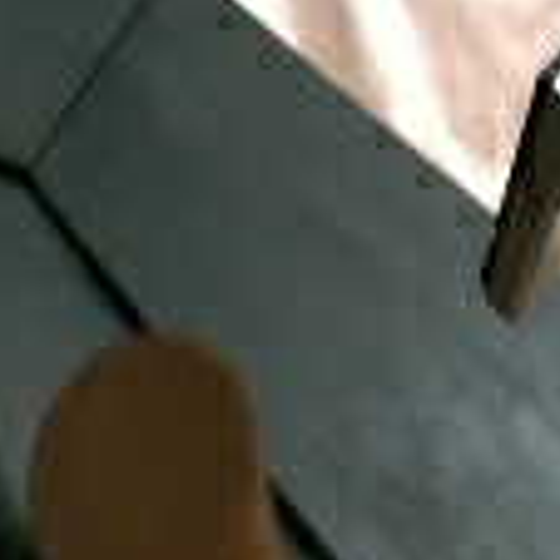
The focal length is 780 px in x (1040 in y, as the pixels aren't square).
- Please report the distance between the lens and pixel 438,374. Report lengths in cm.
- 40.4 cm
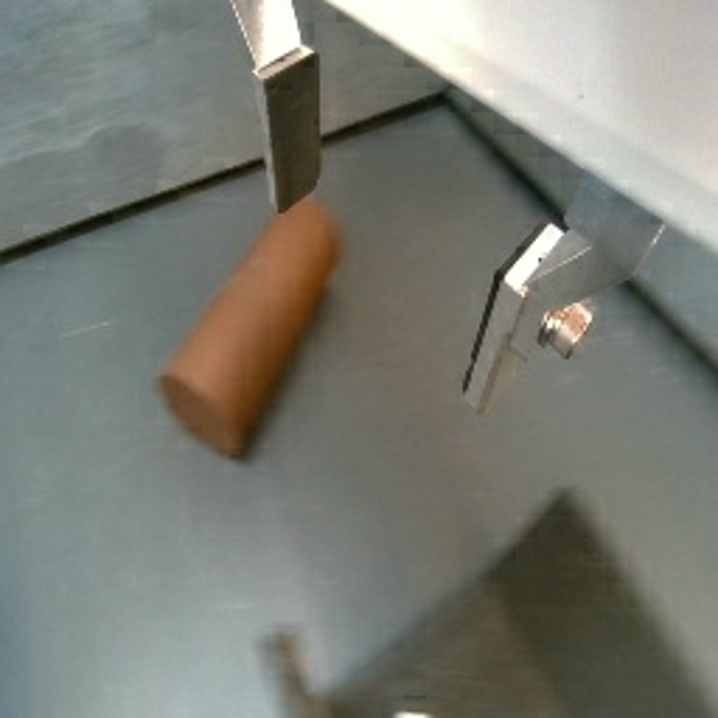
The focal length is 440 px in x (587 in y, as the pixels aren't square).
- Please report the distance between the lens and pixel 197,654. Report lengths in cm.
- 16.2 cm
